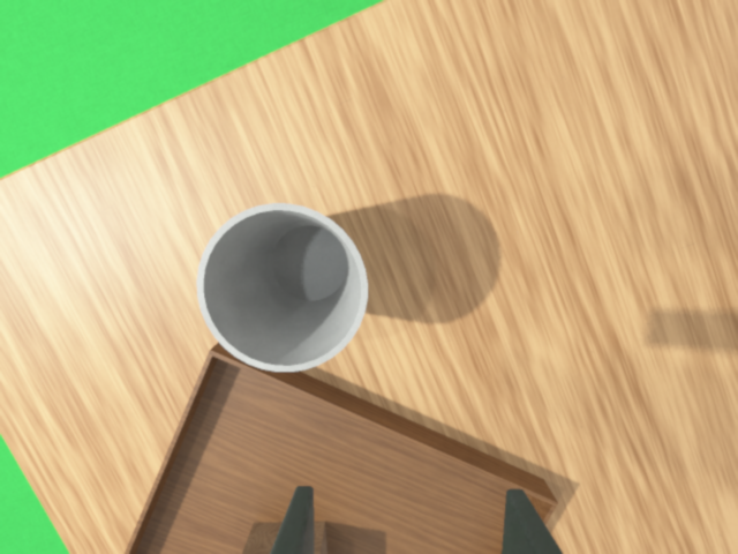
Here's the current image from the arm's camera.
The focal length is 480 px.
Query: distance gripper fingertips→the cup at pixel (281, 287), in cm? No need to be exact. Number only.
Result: 21
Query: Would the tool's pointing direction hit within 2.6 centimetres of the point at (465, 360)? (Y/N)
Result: N
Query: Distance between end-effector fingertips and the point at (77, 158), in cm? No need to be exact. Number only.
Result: 29
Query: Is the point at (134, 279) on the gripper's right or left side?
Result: left
